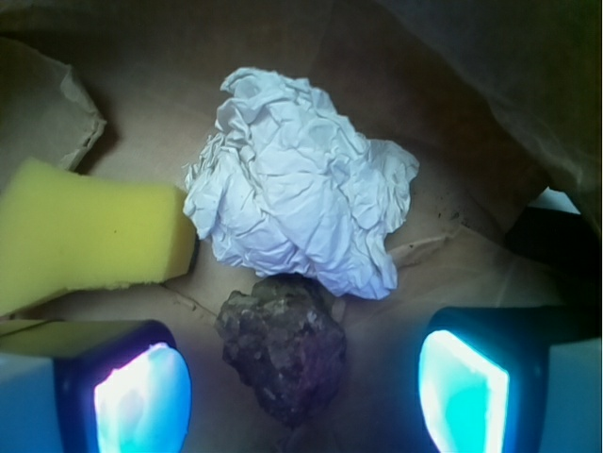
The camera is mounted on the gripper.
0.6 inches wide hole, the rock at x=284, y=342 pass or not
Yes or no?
No
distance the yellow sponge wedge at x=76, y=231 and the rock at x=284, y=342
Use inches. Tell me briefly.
Estimated: 2.4 inches.
